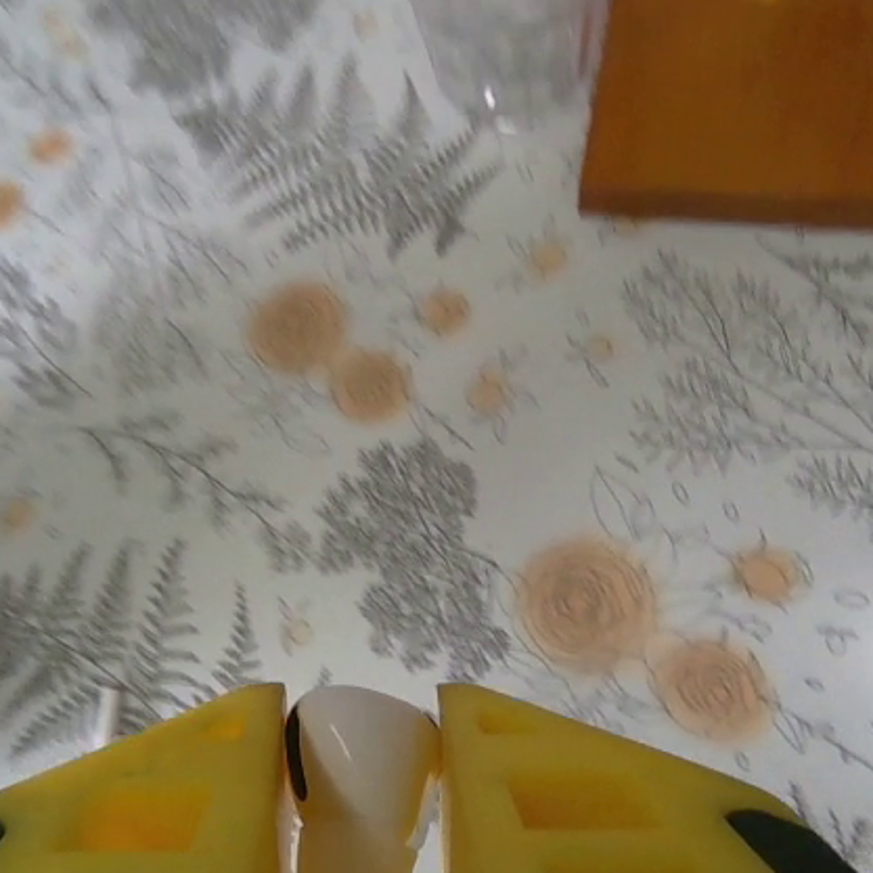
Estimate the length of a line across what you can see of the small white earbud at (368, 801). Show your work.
Actual size ≈ 1.3 cm
Edge pixels: (298, 801), (426, 801)
Size in the image = 426 − 298 = 128 px
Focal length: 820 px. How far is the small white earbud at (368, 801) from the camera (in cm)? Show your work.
Depth = focal length × actual size / size in the image = 820 × 1.3 / 128 = 8.3 cm
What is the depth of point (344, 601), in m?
0.270
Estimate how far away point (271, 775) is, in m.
0.071
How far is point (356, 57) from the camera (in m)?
0.371
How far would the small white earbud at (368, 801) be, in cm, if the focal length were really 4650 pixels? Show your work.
Depth = focal length × actual size / size in the image = 4650 × 1.3 / 128 = 47.2 cm
